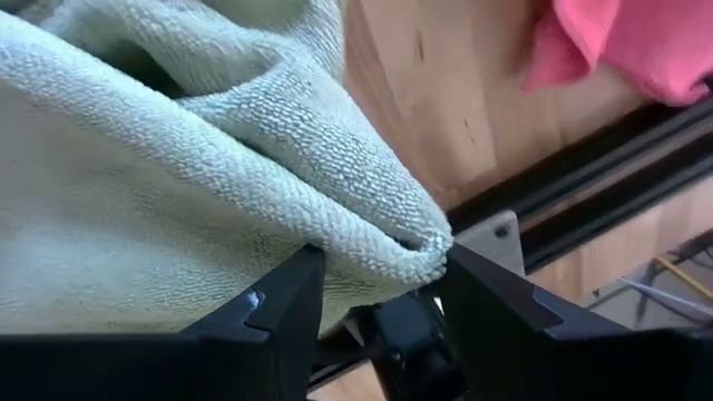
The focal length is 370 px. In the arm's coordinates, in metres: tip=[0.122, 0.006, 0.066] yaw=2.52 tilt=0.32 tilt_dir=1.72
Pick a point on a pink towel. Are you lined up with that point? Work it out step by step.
Pink towel: pixel (647, 35)
Going straight down, the gripper lands at: (337, 145)
Offset right in the image: about 0.140 m
Offset up in the image: about 0.048 m
Image right, in the arm's axes = (cos(yaw), sin(yaw)) = (cos(2.52), sin(2.52)) = (-0.813, 0.582)
Image up, in the arm's axes = (-sin(yaw), cos(yaw)) = (-0.582, -0.813)
Move = offset right * image right + offset up * image up = 0.140 * (-0.813, 0.582) + 0.048 * (-0.582, -0.813) = (-0.142, 0.042) m
New position = tip + move = (0.122, 0.006) + (-0.142, 0.042) = (-0.020, 0.048) m
Length of the move = sqrt((-0.142)^2 + 0.042^2) = 0.148 m
Lined up (within 0.02 m)? 0.148 >= 0.02, so no
